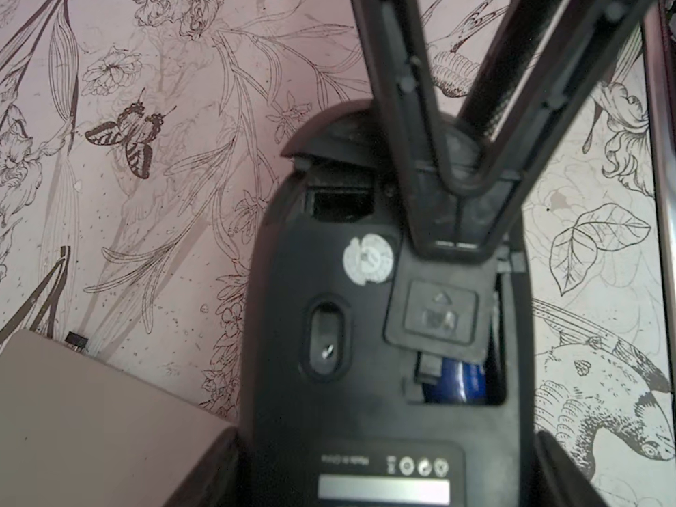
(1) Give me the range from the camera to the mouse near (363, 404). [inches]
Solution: ~3.2 in
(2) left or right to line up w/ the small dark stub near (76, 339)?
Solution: left
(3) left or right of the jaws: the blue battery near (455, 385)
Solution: right
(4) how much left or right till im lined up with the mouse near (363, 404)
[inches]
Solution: left by 0.2 in
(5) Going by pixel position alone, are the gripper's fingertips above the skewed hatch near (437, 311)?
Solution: no
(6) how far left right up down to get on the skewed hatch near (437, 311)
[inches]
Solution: right by 0.3 in; up by 1.3 in
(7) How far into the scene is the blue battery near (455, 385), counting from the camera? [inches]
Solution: ~3.2 in
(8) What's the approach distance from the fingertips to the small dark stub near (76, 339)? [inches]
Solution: ~7.2 in
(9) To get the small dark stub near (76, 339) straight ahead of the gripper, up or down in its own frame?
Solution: down
